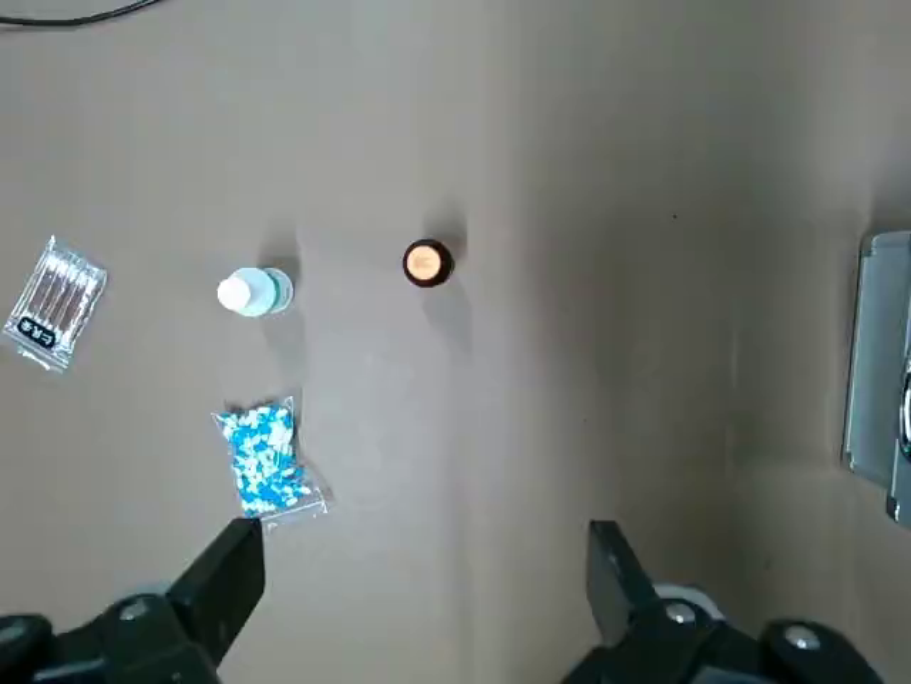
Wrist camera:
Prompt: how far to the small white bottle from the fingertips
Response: The gap is 39.8 cm.

